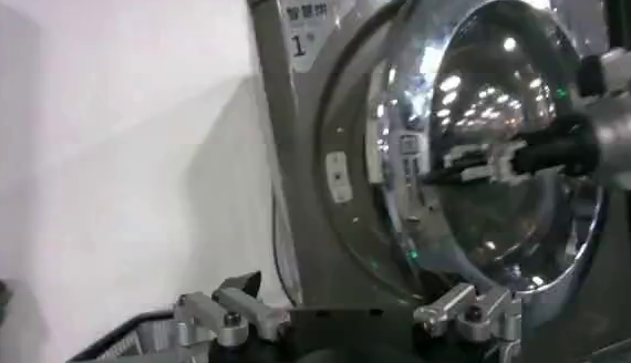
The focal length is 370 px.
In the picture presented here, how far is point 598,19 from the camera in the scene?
2.330 feet

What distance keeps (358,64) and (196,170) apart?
87.1cm

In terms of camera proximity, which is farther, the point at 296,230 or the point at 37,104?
the point at 37,104

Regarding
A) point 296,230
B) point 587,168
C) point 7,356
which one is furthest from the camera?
point 7,356

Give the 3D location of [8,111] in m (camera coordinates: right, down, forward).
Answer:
(-0.995, -0.227, 1.219)

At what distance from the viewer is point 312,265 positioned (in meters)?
0.610

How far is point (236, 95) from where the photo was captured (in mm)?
1366

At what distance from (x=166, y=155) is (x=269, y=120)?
2.628 feet

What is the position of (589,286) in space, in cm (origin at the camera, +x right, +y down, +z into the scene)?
(53.5, 20.4, 68.4)

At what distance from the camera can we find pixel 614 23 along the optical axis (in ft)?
2.360

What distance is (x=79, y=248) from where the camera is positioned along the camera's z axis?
1240 millimetres

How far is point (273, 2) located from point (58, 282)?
3.860 ft

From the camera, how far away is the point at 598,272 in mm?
690

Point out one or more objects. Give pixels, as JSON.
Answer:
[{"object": "door", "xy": [489, 223]}]

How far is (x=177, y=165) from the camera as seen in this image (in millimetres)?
1314

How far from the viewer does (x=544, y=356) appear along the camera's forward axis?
2.133 feet

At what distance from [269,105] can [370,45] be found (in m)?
0.200
